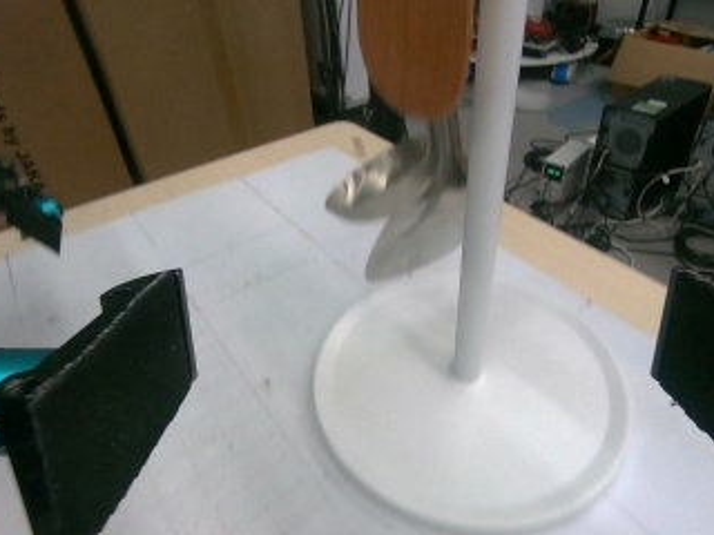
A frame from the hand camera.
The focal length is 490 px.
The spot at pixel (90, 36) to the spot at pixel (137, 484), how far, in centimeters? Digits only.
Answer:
169.9
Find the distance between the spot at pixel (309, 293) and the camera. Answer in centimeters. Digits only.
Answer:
42.0
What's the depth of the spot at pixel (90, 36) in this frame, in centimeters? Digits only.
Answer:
156.2
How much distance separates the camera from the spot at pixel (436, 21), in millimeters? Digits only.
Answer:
170
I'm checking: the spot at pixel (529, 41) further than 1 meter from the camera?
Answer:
Yes
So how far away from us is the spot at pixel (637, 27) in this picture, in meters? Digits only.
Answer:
2.777
